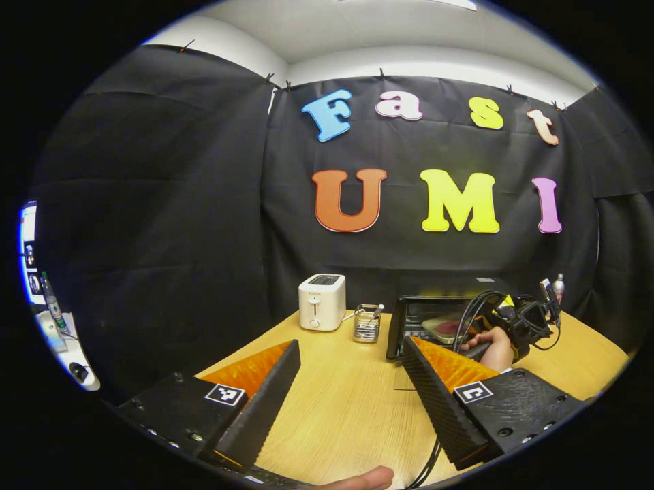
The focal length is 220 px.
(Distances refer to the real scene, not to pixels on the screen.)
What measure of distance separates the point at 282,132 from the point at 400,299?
3.194ft

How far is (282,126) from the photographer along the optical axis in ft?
2.987

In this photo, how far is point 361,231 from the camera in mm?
876

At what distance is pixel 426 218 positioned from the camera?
0.806m

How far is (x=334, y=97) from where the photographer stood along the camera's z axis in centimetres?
86.3

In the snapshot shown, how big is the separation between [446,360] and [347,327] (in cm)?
58.2

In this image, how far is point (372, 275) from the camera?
87.0 centimetres

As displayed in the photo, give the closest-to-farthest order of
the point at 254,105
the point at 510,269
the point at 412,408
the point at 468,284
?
the point at 412,408, the point at 468,284, the point at 510,269, the point at 254,105

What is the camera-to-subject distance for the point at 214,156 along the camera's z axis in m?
0.699

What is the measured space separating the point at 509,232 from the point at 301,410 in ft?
3.266

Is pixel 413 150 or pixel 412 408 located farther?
pixel 413 150

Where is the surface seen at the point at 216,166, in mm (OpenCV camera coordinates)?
(-434, -342, 716)

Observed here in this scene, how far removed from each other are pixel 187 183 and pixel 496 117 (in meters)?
1.406

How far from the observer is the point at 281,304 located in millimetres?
985

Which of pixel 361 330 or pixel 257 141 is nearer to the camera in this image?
pixel 361 330

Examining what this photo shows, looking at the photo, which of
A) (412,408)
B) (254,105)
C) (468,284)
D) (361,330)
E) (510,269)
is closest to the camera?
(412,408)

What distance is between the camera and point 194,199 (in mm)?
658

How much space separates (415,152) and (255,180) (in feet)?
2.303

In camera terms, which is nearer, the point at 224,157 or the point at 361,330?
the point at 361,330

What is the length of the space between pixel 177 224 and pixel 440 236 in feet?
3.230

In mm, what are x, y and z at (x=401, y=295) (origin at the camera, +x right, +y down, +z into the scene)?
(153, 120, 421)

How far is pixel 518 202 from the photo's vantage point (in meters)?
0.654

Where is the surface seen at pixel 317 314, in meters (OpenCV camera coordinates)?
(-0.030, 0.223, 0.592)
